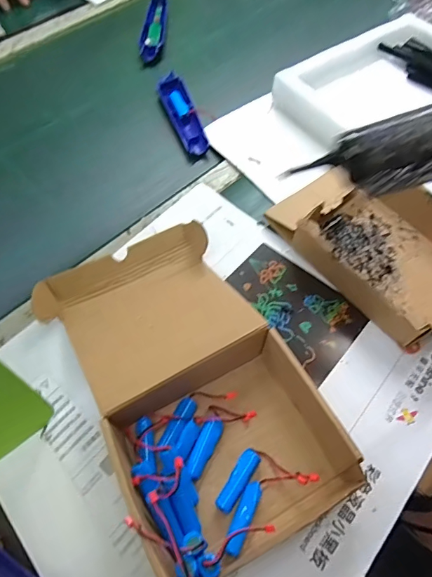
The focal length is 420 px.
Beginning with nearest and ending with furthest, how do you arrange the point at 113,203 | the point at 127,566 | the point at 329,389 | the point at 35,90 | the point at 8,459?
the point at 127,566
the point at 8,459
the point at 329,389
the point at 113,203
the point at 35,90

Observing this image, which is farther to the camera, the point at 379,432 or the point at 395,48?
the point at 395,48

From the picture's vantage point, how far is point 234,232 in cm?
49.4

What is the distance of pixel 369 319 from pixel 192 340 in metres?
0.19

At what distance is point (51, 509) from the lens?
1.121 ft

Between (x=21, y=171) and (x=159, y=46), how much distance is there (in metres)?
0.31

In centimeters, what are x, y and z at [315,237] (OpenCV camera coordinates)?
(10.1, -5.1, 42.5)

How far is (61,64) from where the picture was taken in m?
0.65

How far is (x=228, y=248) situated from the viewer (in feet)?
1.58

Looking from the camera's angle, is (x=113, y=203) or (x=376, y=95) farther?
(x=376, y=95)

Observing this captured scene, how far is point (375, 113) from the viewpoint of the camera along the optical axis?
0.61 metres

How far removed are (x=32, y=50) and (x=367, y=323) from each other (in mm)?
643

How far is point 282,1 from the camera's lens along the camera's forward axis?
785 millimetres

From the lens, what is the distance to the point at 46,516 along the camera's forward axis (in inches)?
13.35

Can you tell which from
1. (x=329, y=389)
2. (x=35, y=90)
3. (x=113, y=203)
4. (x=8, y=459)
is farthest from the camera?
(x=35, y=90)

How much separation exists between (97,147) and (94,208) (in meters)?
0.10

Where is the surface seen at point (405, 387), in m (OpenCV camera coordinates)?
(0.180, 0.094, 0.399)

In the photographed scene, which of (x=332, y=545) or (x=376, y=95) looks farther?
(x=376, y=95)

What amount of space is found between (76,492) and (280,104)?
52.7 cm

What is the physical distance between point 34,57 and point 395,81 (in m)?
0.55

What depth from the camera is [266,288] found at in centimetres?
45.7

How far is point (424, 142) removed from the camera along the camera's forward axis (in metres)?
0.26

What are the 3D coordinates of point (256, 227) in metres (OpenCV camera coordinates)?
(0.048, -0.073, 0.498)
